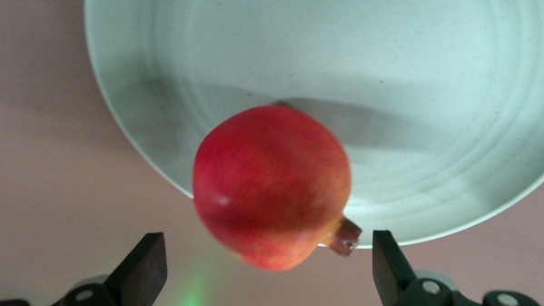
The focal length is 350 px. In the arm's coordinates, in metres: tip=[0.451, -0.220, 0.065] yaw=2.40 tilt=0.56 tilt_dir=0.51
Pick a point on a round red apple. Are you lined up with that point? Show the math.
Round red apple: at (272, 186)
Where the gripper would land: (271, 232)
Offset right in the picture ~ -0.001 m
Offset up in the picture ~ 0.019 m
Picture right, in the arm's axes = (cos(yaw), sin(yaw)) = (cos(2.40), sin(2.40)) = (-0.737, 0.675)
Picture up, in the arm's axes = (-sin(yaw), cos(yaw)) = (-0.675, -0.737)
Move = offset right * picture right + offset up * picture up = -0.001 * (-0.737, 0.675) + 0.019 * (-0.675, -0.737) = (-0.012, -0.015) m
Goal = tip + move = (0.451, -0.220) + (-0.012, -0.015) = (0.439, -0.235) m
Length of the move = sqrt((-0.012)**2 + (-0.015)**2) = 0.019 m
Lined up (within 0.02 m)? 0.019 < 0.02, so yes
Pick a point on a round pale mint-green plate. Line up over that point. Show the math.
Round pale mint-green plate: at (455, 74)
Where the gripper would land: (271, 232)
Offset right in the picture ~ 0.077 m
Offset up in the picture ~ 0.061 m
Picture right, in the arm's axes = (cos(yaw), sin(yaw)) = (cos(2.40), sin(2.40)) = (-0.737, 0.675)
Picture up, in the arm's axes = (-sin(yaw), cos(yaw)) = (-0.675, -0.737)
Move = offset right * picture right + offset up * picture up = 0.077 * (-0.737, 0.675) + 0.061 * (-0.675, -0.737) = (-0.098, 0.007) m
Goal = tip + move = (0.451, -0.220) + (-0.098, 0.007) = (0.353, -0.213) m
Length of the move = sqrt((-0.098)**2 + 0.007**2) = 0.098 m
Lined up already (within 0.02 m)? 0.098 >= 0.02, so no
